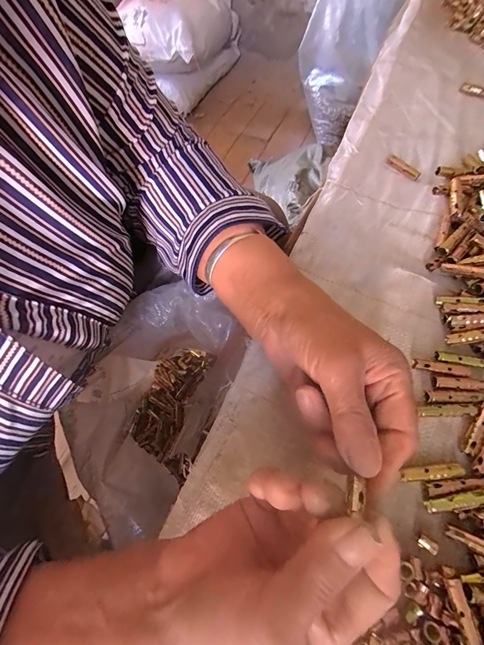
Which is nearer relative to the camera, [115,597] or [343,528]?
[343,528]

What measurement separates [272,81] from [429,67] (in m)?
1.17

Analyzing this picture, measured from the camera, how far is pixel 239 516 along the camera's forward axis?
179 mm

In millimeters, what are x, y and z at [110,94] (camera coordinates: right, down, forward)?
(-86, -149, 202)

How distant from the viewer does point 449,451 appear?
0.719 ft

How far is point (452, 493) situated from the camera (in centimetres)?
20.3

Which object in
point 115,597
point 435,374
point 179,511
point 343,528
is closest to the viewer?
point 343,528

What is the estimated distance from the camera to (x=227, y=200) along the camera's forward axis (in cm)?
25.1

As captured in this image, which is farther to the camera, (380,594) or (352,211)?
(352,211)

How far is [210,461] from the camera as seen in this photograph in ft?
0.73

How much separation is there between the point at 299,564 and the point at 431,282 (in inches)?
9.49

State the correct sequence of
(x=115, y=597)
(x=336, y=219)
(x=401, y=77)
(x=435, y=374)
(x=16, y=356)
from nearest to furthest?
(x=115, y=597), (x=16, y=356), (x=435, y=374), (x=336, y=219), (x=401, y=77)

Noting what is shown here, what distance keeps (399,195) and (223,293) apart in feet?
0.72

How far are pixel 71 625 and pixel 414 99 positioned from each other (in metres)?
0.58

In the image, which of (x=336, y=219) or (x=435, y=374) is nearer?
(x=435, y=374)

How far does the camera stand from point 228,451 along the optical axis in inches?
8.82

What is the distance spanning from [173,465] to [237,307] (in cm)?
30.7

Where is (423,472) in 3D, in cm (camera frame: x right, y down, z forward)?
(12.4, 10.2, 21.0)

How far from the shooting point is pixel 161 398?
0.51 m

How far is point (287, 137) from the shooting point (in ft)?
3.74

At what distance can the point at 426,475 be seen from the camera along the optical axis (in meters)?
0.21

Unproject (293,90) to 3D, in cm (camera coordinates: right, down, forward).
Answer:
(21.5, -97.8, 130.3)

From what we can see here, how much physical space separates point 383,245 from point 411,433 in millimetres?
189
